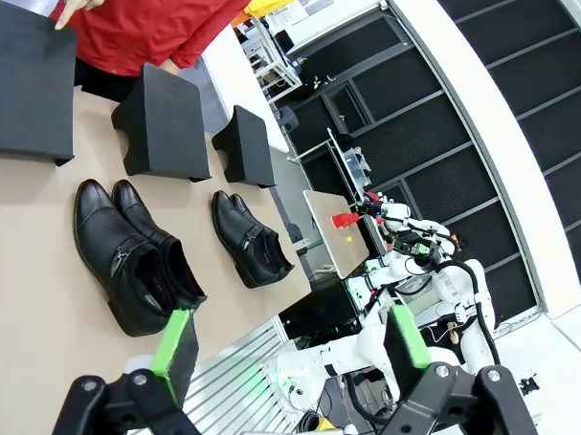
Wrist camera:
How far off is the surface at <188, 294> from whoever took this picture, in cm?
53.2 centimetres
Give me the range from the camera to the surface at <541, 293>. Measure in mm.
3627 millimetres
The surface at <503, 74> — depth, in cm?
370.2 centimetres
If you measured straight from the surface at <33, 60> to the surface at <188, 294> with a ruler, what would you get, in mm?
450 millimetres
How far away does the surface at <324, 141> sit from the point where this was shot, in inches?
206.3 inches
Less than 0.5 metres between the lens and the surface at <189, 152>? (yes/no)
No
